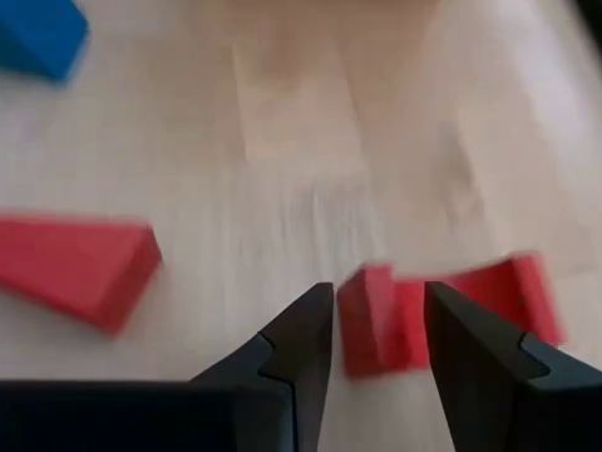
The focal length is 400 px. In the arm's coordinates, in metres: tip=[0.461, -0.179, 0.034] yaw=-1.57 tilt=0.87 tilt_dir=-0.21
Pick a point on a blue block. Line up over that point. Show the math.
Blue block: at (18, 30)
Going straight down, the gripper lands at: (374, 299)
Error right in the picture ~ -0.111 m
Error up in the picture ~ 0.073 m
Picture right, in the arm's axes = (cos(yaw), sin(yaw)) = (cos(-1.57), sin(-1.57)) = (0.001, -1.000)
Picture up, in the arm's axes = (-sin(yaw), cos(yaw)) = (1.000, 0.001)
Move = error right * picture right + error up * picture up = -0.111 * (0.001, -1.000) + 0.073 * (1.000, 0.001) = (0.073, 0.111) m
Target = tip + move = (0.461, -0.179) + (0.073, 0.111) = (0.534, -0.068) m
Length of the move = sqrt(0.073**2 + 0.111**2) = 0.133 m
Already lined up (within 0.02 m)? 0.133 >= 0.02, so no
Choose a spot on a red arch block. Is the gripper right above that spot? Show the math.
Red arch block: at (410, 324)
Going straight down, the gripper lands at: (374, 299)
Error right in the picture ~ 0.012 m
Error up in the picture ~ -0.005 m
Picture right, in the arm's axes = (cos(yaw), sin(yaw)) = (cos(-1.57), sin(-1.57)) = (0.001, -1.000)
Picture up, in the arm's axes = (-sin(yaw), cos(yaw)) = (1.000, 0.001)
Move = error right * picture right + error up * picture up = 0.012 * (0.001, -1.000) + (-0.005) * (1.000, 0.001) = (-0.005, -0.012) m
Target = tip + move = (0.461, -0.179) + (-0.005, -0.012) = (0.456, -0.191) m
Length of the move = sqrt((-0.005)**2 + (-0.012)**2) = 0.013 m
Lined up (within 0.02 m)? 0.013 < 0.02, so yes
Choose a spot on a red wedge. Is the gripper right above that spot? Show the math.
Red wedge: at (49, 263)
Going straight down, the gripper lands at: (374, 299)
Error right in the picture ~ -0.079 m
Error up in the picture ~ 0.000 m
Picture right, in the arm's axes = (cos(yaw), sin(yaw)) = (cos(-1.57), sin(-1.57)) = (0.001, -1.000)
Picture up, in the arm's axes = (-sin(yaw), cos(yaw)) = (1.000, 0.001)
Move = error right * picture right + error up * picture up = -0.079 * (0.001, -1.000) + 0.000 * (1.000, 0.001) = (0.000, 0.079) m
Target = tip + move = (0.461, -0.179) + (0.000, 0.079) = (0.461, -0.100) m
Length of the move = sqrt(0.000**2 + 0.079**2) = 0.079 m
Lined up (within 0.02 m)? 0.079 >= 0.02, so no
